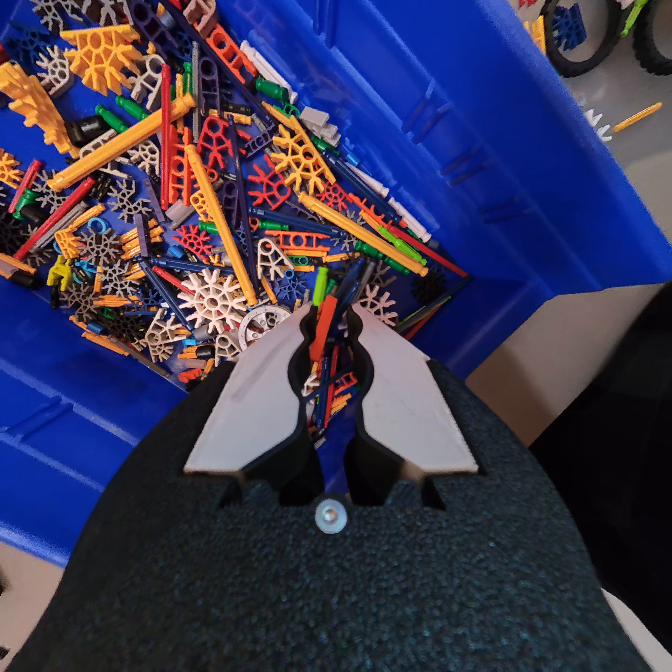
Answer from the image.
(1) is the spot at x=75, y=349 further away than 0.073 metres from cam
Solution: Yep.
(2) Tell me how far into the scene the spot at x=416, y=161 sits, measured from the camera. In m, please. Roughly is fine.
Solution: 0.12
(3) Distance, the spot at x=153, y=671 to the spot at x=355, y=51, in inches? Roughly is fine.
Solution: 6
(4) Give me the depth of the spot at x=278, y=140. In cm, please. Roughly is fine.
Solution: 15
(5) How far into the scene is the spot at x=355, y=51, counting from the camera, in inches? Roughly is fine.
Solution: 4
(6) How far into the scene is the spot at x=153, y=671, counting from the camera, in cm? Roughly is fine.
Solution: 4
